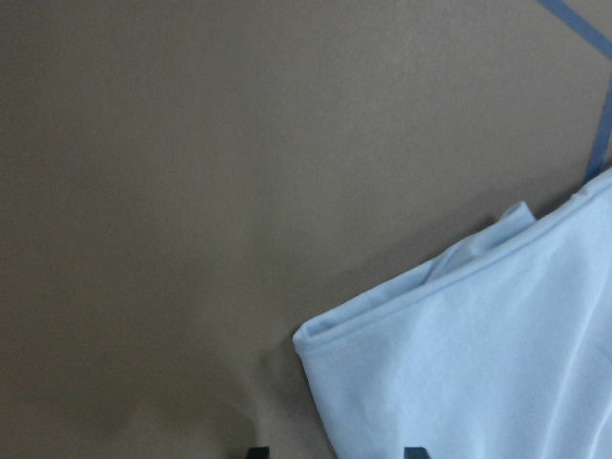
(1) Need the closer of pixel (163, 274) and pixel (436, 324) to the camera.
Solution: Pixel (163, 274).
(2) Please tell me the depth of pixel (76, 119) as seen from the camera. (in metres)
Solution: 0.149 m.
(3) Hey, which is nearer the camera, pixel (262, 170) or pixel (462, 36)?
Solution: Pixel (262, 170).
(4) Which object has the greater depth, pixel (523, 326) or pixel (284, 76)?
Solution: Pixel (523, 326).
